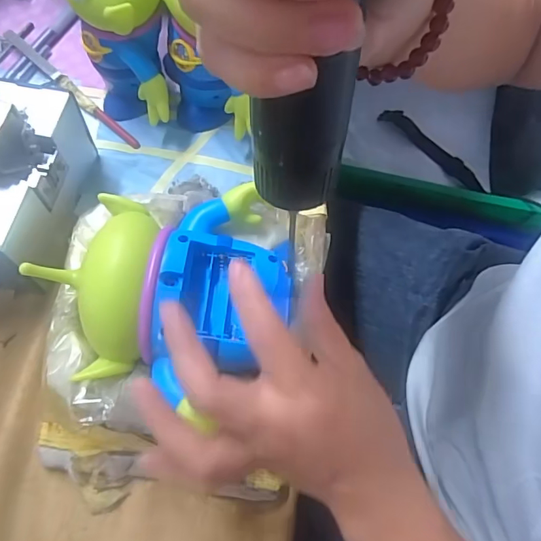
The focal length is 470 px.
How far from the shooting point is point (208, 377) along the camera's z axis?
20.2 centimetres

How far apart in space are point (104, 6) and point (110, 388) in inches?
9.93

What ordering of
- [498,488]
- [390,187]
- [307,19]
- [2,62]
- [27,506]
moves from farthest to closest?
[390,187] → [2,62] → [498,488] → [27,506] → [307,19]

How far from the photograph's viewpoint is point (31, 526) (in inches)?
11.10

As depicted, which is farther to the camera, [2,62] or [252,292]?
[2,62]

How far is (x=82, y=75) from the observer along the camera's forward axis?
1.376 ft

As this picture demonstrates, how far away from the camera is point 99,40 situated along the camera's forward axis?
34.0cm

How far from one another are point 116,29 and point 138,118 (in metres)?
0.086

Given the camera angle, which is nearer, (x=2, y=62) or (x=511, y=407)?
(x=511, y=407)

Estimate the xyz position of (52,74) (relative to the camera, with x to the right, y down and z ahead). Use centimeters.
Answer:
(-19.9, -17.9, 40.5)

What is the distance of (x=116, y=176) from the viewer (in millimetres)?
374

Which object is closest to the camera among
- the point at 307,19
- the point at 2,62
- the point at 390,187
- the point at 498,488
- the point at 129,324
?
the point at 307,19

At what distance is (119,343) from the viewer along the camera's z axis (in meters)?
0.256

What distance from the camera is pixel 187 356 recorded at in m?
0.205

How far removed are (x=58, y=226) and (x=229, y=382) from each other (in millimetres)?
215

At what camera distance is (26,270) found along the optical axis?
254 mm

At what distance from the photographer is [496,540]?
309 millimetres

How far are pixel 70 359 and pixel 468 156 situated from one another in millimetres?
795

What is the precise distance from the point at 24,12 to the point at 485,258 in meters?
0.527

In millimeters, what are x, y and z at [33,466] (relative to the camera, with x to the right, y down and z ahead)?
(-148, 121, 293)

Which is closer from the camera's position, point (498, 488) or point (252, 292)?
point (252, 292)

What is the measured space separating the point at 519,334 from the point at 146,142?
1.024 ft

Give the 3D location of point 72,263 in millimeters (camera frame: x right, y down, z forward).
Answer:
(-127, -5, 292)
